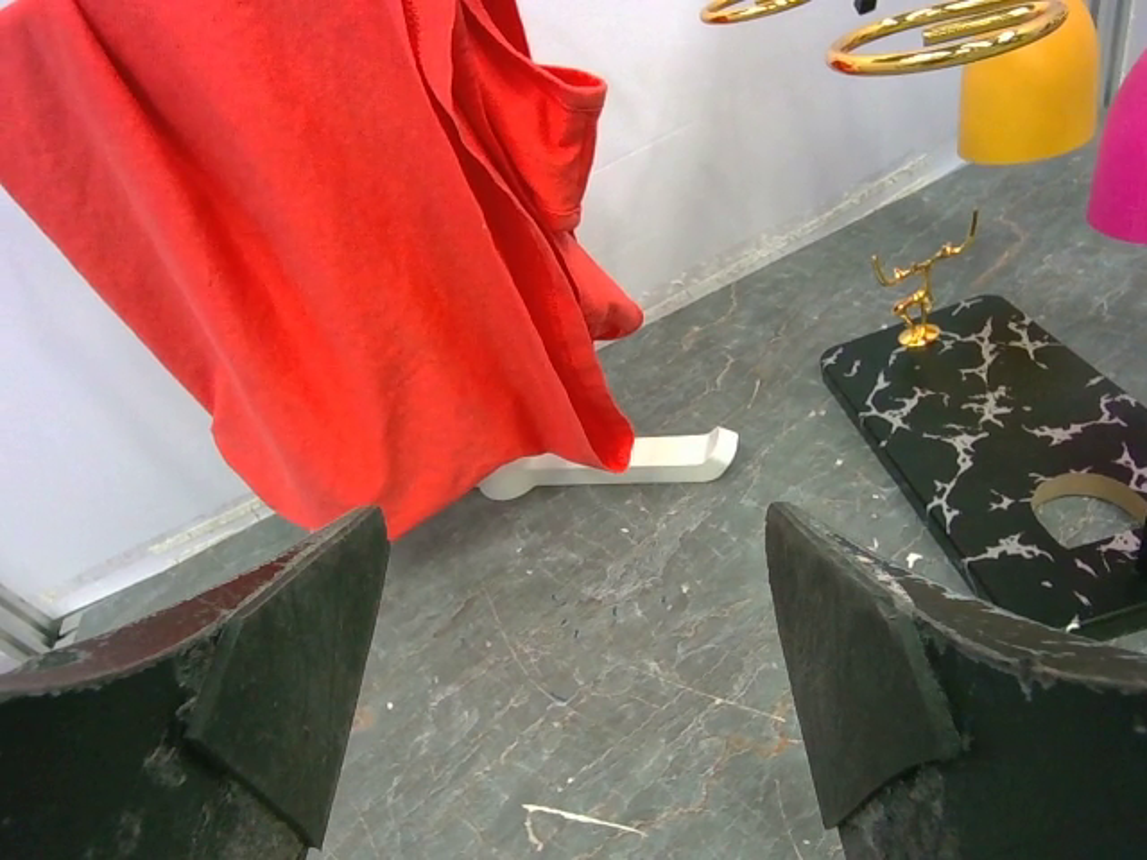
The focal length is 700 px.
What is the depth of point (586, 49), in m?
0.54
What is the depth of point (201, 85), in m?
0.31
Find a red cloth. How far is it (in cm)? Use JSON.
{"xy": [319, 201], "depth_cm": 34.2}
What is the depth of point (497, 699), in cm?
42.1
